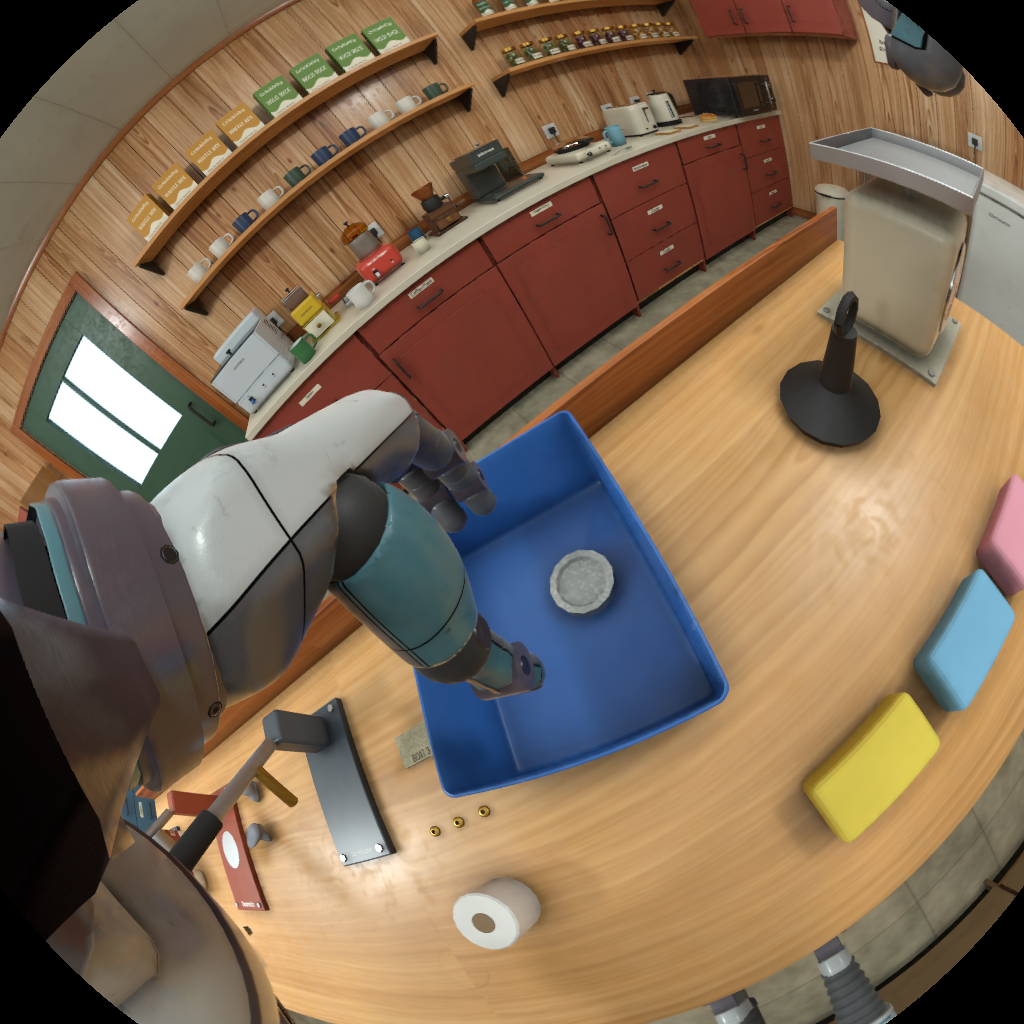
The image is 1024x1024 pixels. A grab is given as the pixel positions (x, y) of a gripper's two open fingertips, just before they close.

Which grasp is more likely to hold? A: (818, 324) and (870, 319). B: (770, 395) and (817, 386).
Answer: A

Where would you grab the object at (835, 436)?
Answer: [[824, 318], [860, 330]]

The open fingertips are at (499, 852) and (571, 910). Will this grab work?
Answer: No

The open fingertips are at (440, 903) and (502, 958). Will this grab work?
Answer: No

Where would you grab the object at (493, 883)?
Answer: [[469, 880], [533, 938]]

